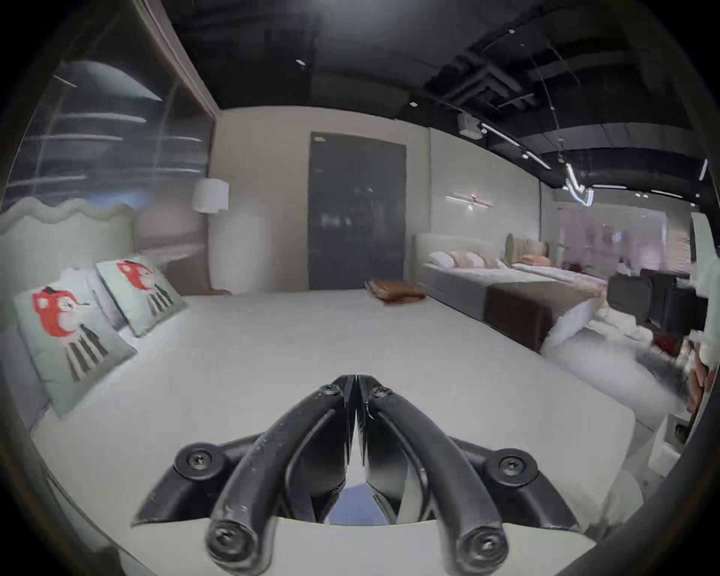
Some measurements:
Input: i need the depth for the spot at 242,251
Use meters.
Output: 2.47
Input: How much farther from the camera is the spot at 314,242 than the spot at 310,339? Use meters.
Output: 2.06
Input: is the spot at 363,301 further away than 2.2 meters from cam
Write 1 for yes and 0 for no.
Output: 0
Input: Looking from the camera, how much further away is the spot at 426,207 than the spot at 346,115? Use meters.
Output: 0.67
Input: The spot at 519,401 is how far from the camera? Use meters.
Output: 0.37
Input: How far apart, point to point, are the spot at 426,207 and the spot at 314,242? Use meters.
Output: 1.79
